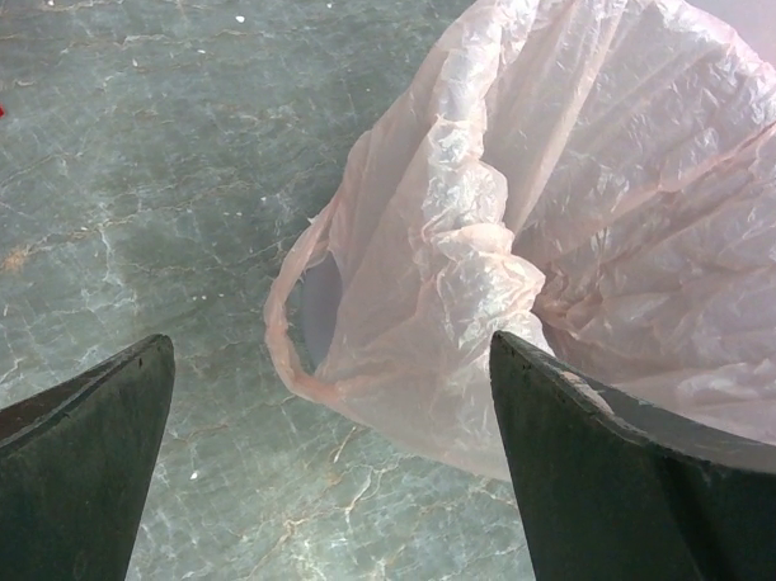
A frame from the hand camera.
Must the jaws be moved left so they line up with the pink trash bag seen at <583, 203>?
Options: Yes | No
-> No
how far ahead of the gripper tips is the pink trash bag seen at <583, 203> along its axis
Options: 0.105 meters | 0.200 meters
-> 0.200 meters
